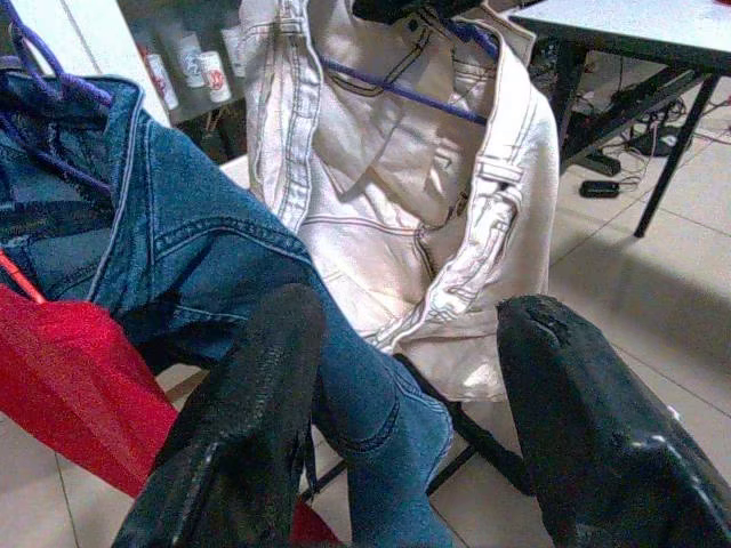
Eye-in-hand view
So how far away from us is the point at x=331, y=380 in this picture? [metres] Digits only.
0.277
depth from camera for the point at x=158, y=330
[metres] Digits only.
0.257
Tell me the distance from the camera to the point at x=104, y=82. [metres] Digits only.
0.249
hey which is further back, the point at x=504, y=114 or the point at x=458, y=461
point at x=458, y=461
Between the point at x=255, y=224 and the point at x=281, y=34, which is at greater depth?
point at x=281, y=34
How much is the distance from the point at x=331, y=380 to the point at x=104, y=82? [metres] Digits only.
0.210
